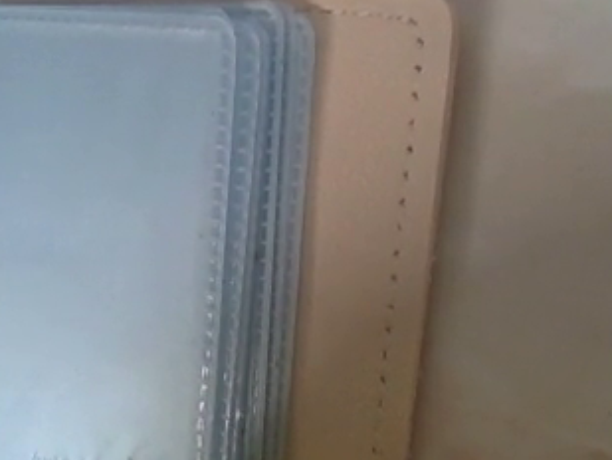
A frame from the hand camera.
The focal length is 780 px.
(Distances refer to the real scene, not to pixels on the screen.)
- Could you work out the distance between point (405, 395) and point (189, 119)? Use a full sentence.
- The vector from point (405, 395) to point (189, 119) has a length of 4.1 cm.
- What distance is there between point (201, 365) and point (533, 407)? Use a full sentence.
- The distance from point (201, 365) to point (533, 407) is 3.9 cm.
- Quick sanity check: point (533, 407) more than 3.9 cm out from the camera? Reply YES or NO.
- YES
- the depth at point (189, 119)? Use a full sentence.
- Measured from the camera, point (189, 119) is 9.1 cm away.
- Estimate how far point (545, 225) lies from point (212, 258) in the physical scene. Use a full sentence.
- distance from point (212, 258) to point (545, 225) is roughly 3.8 cm
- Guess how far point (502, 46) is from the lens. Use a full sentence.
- Measured from the camera, point (502, 46) is 8.7 cm away.
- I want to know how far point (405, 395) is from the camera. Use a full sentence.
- The camera is separated from point (405, 395) by 9.2 cm.
